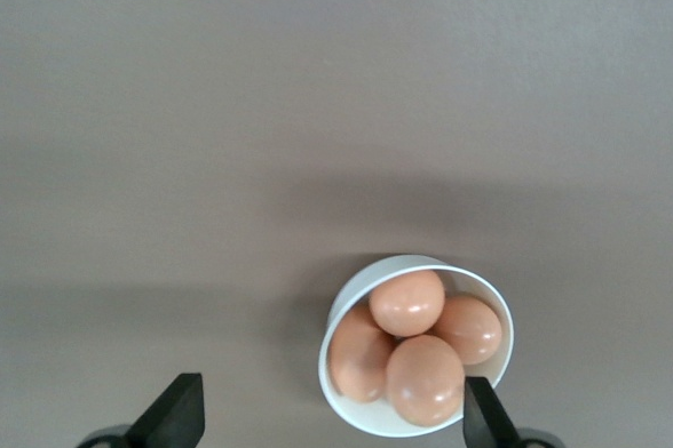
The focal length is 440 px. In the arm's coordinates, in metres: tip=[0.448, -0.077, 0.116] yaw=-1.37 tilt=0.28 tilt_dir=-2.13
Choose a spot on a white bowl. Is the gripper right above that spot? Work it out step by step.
White bowl: at (353, 292)
Where the gripper would land: (307, 263)
Offset right in the picture ≈ 0.024 m
Offset up in the picture ≈ -0.008 m
Picture right, in the arm's axes = (cos(yaw), sin(yaw)) = (cos(-1.37), sin(-1.37)) = (0.199, -0.980)
Picture up, in the arm's axes = (-sin(yaw), cos(yaw)) = (0.980, 0.199)
Move = offset right × picture right + offset up × picture up = 0.024 × (0.199, -0.980) + (-0.008) × (0.980, 0.199) = (-0.003, -0.025) m
Goal = tip + move = (0.448, -0.077) + (-0.003, -0.025) = (0.445, -0.102) m
Length of the move = √((-0.003)² + (-0.025)²) = 0.025 m
Lined up (within 0.02 m)? 0.025 ≥ 0.02, so no
